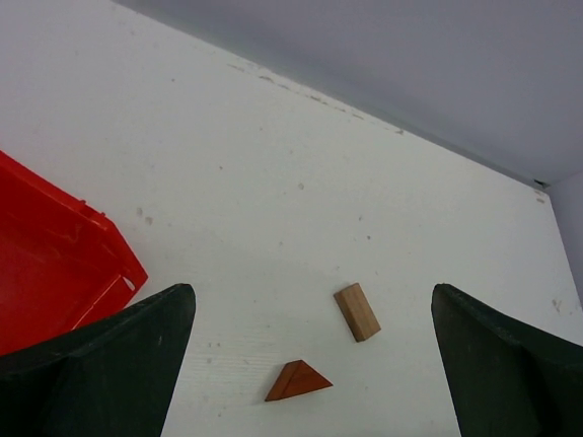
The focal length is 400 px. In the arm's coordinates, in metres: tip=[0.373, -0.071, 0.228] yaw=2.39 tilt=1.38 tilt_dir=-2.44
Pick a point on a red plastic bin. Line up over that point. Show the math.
Red plastic bin: at (71, 273)
Going straight down, the gripper lands at: (168, 392)
Error right in the image: about -0.090 m
Error up in the image: about 0.079 m
Image right, in the arm's axes = (cos(yaw), sin(yaw)) = (cos(2.39), sin(2.39)) = (-0.731, 0.683)
Image up, in the arm's axes = (-sin(yaw), cos(yaw)) = (-0.683, -0.731)
Move = error right * image right + error up * image up = -0.090 * (-0.731, 0.683) + 0.079 * (-0.683, -0.731) = (0.012, -0.119) m
Goal = tip + move = (0.373, -0.071) + (0.012, -0.119) = (0.385, -0.190) m
Length of the move = sqrt(0.012^2 + (-0.119)^2) = 0.120 m
Lined up before moving (within 0.02 m)? 0.120 >= 0.02, so no
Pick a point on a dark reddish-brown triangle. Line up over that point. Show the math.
Dark reddish-brown triangle: at (298, 379)
Going straight down, the gripper lands at: (168, 392)
Error right in the image: about 0.105 m
Error up in the image: about 0.016 m
Image right, in the arm's axes = (cos(yaw), sin(yaw)) = (cos(2.39), sin(2.39)) = (-0.731, 0.683)
Image up, in the arm's axes = (-sin(yaw), cos(yaw)) = (-0.683, -0.731)
Move = error right * image right + error up * image up = 0.105 * (-0.731, 0.683) + 0.016 * (-0.683, -0.731) = (-0.088, 0.060) m
Goal = tip + move = (0.373, -0.071) + (-0.088, 0.060) = (0.285, -0.011) m
Length of the move = sqrt((-0.088)^2 + 0.060^2) = 0.107 m
Lined up before moving (within 0.02 m)? 0.107 >= 0.02, so no
